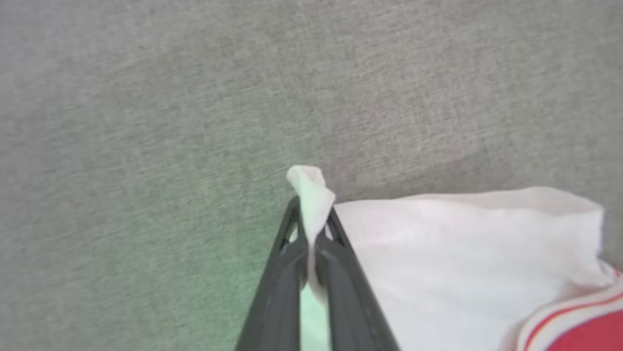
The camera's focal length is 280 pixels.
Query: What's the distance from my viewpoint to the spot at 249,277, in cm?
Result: Around 13.4 centimeters.
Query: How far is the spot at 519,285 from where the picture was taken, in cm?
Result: About 12.1 centimeters from the camera.
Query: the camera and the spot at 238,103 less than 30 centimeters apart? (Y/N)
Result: Y.
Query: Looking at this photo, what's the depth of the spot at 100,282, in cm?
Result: I'd estimate 13.8 centimeters.
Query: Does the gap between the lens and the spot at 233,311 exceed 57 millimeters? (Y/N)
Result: Y.
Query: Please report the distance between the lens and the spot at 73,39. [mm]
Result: Estimated at 130 millimeters.
